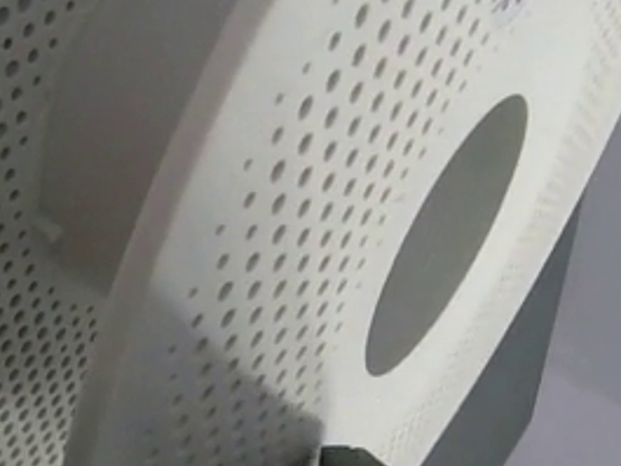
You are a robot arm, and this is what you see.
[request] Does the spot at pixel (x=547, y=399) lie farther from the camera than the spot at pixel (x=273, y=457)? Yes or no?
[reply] Yes
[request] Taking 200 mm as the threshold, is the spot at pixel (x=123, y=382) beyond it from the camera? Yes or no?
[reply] No
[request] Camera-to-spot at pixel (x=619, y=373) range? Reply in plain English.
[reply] 759 mm, roughly.
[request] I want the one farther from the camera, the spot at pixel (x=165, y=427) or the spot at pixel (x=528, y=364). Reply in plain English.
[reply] The farther one is the spot at pixel (x=528, y=364).
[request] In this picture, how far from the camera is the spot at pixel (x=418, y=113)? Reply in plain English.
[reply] Roughly 118 mm from the viewpoint.
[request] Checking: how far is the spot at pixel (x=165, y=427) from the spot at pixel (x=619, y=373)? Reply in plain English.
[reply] It comes to 720 mm.
